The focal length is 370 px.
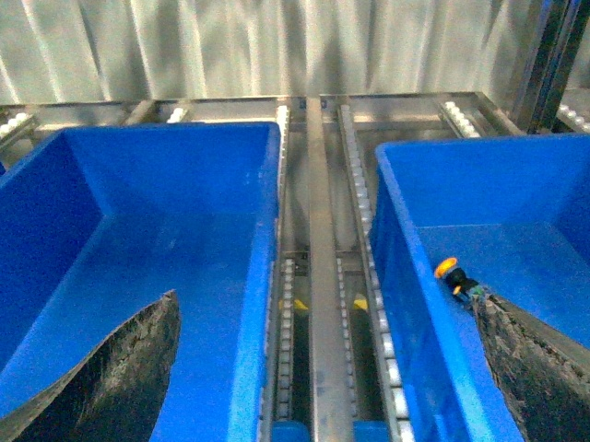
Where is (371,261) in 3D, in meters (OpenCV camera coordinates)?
(0.115, 0.055, 0.552)

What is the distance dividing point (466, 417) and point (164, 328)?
223 mm

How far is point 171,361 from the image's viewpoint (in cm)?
9.7

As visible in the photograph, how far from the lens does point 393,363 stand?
1.454ft

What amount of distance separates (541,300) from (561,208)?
0.205 meters

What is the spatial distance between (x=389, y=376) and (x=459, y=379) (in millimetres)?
174

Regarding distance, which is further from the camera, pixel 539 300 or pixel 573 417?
pixel 539 300

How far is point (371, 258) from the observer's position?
0.556m

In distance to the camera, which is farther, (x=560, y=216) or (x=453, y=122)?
(x=453, y=122)

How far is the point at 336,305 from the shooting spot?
476mm

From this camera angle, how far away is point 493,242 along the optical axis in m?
0.618

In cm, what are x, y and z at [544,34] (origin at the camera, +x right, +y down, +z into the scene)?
(57.2, -44.0, 83.6)

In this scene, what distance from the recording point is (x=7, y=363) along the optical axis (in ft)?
1.530

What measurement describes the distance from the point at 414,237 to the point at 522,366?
14.01 inches

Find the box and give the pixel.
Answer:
(478, 146)

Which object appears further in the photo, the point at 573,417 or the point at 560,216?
the point at 560,216

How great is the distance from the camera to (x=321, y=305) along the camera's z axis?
473 millimetres

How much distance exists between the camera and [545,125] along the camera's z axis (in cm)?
91.7
